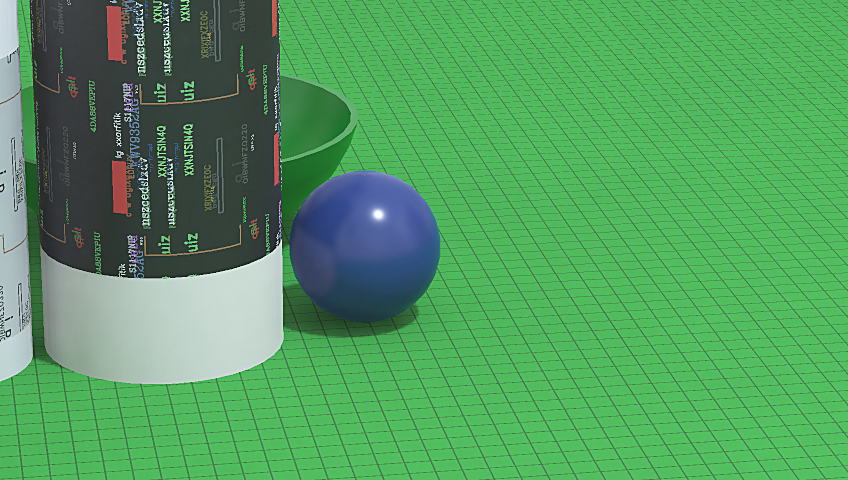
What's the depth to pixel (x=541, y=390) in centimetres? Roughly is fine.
I'd estimate 101 cm.

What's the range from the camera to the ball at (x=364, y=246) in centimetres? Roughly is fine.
104 cm from the camera.

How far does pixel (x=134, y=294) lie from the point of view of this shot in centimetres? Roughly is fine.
Looks like 100 cm.

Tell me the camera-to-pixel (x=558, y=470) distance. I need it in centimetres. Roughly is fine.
It's about 94 cm away.

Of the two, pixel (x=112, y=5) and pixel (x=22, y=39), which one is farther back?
Pixel (x=22, y=39) is further.

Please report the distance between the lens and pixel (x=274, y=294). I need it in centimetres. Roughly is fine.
Looks like 103 cm.

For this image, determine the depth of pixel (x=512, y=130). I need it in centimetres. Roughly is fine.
Around 130 cm.

